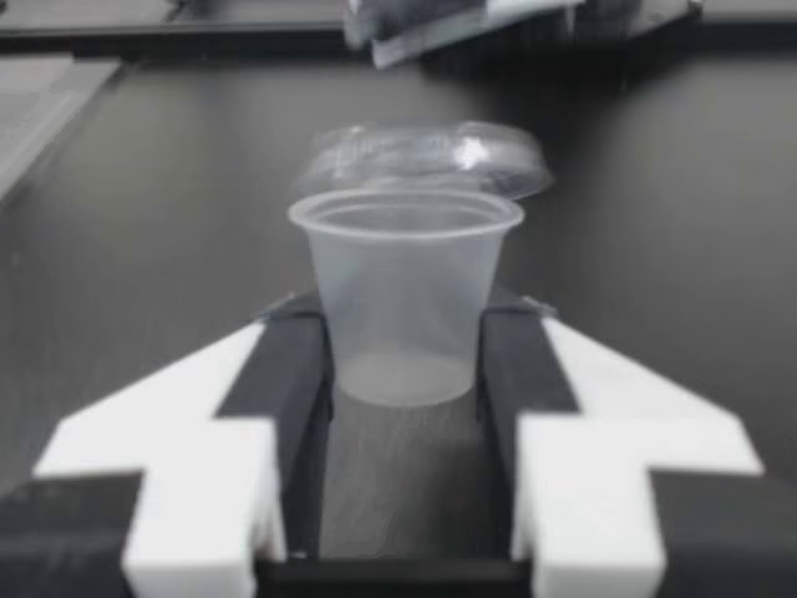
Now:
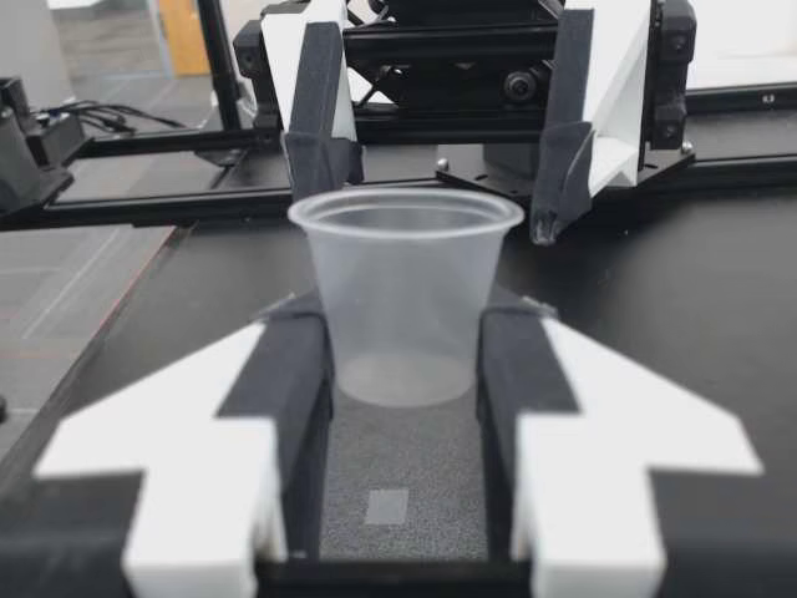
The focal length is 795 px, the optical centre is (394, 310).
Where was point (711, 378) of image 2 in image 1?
[712, 241]
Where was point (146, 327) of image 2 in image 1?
[85, 165]
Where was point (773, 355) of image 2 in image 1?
[780, 221]
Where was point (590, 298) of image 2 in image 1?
[582, 154]
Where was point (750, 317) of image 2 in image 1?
[756, 180]
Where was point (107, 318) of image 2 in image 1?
[41, 154]
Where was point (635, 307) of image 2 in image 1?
[631, 165]
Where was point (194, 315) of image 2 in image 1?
[140, 155]
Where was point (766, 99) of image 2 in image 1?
out of view
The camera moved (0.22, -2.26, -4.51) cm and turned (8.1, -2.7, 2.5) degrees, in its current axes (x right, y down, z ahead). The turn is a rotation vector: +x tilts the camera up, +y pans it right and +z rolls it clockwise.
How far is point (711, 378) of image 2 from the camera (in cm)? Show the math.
In image 1: (712, 241)
Lens distortion: small
Corrected for the turn = (712, 241) rotated by (-8.1, 2.7, -2.5) degrees = (754, 338)
Disparity in x = 754 - 711 = 43 px
Pixels from centre = 754 - 394 = 360 px
Depth = (focal length * move right - pixels from centre * move ahead) / disparity = (795 * 0.22 - 360 * (-4.51)) / 43 = (174.9 - (-1623.6)) / 43 = 1798.5 / 43 = 41.8 cm
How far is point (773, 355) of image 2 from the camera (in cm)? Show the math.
In image 1: (780, 221)
Lens distortion: small
Corrected for the turn = (780, 221) rotated by (-8.1, 2.7, -2.5) degrees = (822, 315)
Disparity in x = 822 - 773 = 49 px
Pixels from centre = 822 - 394 = 428 px
Depth = (focal length * move right - pixels from centre * move ahead) / disparity = (795 * 0.22 - 428 * (-4.51)) / 49 = (174.9 - (-1930.28)) / 49 = 2105.18 / 49 = 43.0 cm
